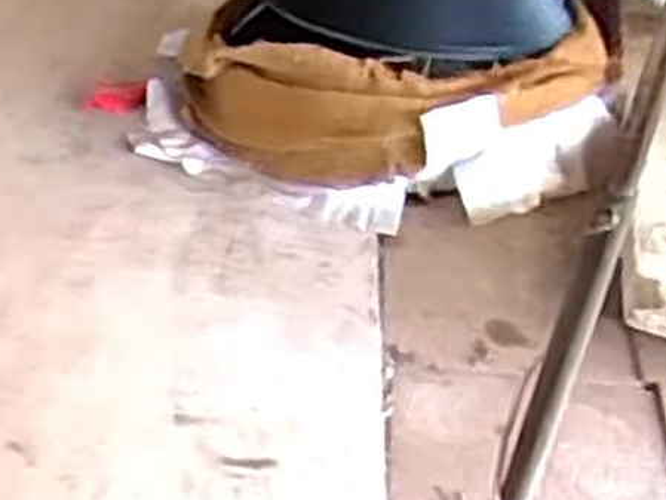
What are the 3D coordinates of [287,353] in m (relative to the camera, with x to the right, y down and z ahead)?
(-0.051, 0.114, 1.288)

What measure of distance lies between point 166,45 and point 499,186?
585mm

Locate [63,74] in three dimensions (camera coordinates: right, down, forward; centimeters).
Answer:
(-39.1, -25.3, 166.4)

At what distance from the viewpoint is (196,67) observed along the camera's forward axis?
5.068ft

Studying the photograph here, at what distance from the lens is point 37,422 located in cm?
119.0

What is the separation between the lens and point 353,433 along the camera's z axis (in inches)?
48.04

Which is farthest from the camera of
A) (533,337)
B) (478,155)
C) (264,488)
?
(478,155)

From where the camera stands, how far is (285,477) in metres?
1.163

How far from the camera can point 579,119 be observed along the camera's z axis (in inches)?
61.35

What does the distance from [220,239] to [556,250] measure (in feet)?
1.431

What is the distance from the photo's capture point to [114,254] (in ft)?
4.630

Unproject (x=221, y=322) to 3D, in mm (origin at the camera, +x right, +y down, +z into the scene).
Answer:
(-127, 83, 1330)

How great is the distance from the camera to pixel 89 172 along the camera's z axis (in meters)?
1.530

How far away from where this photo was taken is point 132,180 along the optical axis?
4.983ft

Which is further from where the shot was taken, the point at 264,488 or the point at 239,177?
the point at 239,177

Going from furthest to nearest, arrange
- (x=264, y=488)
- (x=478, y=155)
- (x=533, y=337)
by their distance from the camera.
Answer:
(x=478, y=155) > (x=533, y=337) > (x=264, y=488)

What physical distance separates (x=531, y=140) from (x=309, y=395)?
0.495 metres

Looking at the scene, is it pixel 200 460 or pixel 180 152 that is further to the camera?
pixel 180 152

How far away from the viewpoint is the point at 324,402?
125.2 cm

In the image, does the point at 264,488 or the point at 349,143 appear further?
the point at 349,143

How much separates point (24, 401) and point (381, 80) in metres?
0.586

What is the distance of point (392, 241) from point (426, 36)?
295 millimetres

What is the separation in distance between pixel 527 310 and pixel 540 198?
0.691 feet
